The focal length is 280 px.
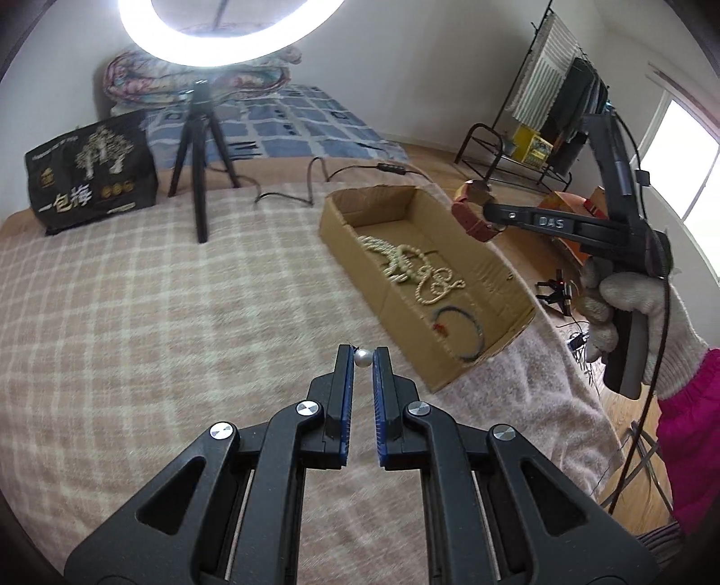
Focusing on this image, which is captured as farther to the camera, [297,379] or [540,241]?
[540,241]

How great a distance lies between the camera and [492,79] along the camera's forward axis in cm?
150.3

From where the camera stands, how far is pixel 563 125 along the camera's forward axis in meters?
1.421

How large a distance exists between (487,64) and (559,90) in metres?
0.600

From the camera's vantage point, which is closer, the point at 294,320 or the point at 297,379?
the point at 297,379

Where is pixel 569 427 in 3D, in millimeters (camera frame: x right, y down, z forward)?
(279, 192, 254)

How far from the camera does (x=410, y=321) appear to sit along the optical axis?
24.5 centimetres

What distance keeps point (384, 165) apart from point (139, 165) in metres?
0.470

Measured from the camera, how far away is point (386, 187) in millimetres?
375

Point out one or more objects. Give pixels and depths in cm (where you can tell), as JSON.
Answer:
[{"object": "cardboard box", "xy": [491, 266], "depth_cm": 34.3}, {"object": "black snack bag", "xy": [90, 171]}, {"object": "small silver pearl bead", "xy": [363, 357], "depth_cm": 11.8}, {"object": "dark thin bangle", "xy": [459, 331]}, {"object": "watch", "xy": [470, 214], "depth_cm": 21.3}]

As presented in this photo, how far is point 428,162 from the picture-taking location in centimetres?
163.2

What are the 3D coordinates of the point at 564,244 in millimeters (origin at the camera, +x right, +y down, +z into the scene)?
(1197, -231, 1293)

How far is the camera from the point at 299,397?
218mm

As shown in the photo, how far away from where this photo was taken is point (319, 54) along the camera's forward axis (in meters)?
1.103

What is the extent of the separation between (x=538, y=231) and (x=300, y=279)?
0.240m

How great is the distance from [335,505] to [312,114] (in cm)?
100.8

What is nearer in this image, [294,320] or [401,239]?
[294,320]

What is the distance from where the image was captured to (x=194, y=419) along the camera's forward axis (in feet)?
0.576
